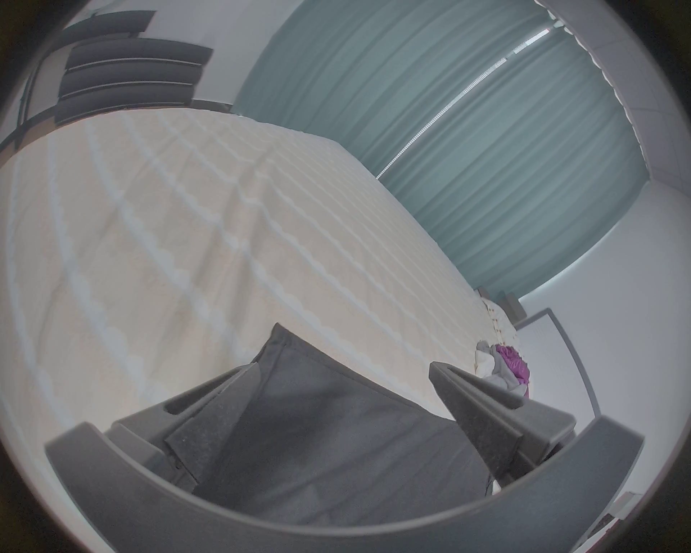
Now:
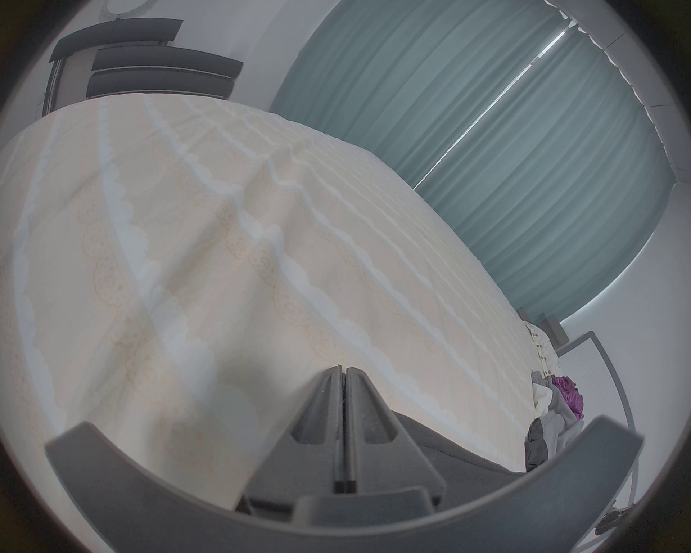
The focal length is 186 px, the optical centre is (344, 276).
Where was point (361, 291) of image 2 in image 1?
[301, 276]
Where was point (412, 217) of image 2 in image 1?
[363, 209]
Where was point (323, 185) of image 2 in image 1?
[280, 195]
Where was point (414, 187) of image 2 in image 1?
[378, 174]
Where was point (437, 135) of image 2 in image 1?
[403, 123]
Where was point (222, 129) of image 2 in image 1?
[198, 152]
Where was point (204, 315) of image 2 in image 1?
[213, 294]
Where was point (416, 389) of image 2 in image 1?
[336, 336]
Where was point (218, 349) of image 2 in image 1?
[222, 310]
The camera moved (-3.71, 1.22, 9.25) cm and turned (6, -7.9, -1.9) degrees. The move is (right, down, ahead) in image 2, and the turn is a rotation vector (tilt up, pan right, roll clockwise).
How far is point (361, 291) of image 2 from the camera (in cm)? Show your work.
Match in image 1: (301, 276)
Lens distortion: small
Without the rotation = (301, 276) rotated by (-6, 7.9, 1.9) degrees = (327, 294)
Disparity in x = 327 − 361 = -34 px
Pixels from centre = 327 − 344 = -17 px
Depth = (focal length × move right − pixels from centre × move ahead) ÷ disparity = (186 × (-3.71) − (-17) × 9.25) ÷ (-34) = (-690.06 − (-157.25)) ÷ (-34) = -532.81 ÷ (-34) = 15.7 cm
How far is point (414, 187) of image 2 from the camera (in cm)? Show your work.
Match in image 1: (378, 174)
Lens distortion: too large to triangulate
Depth by eye ≈ 127.2 cm
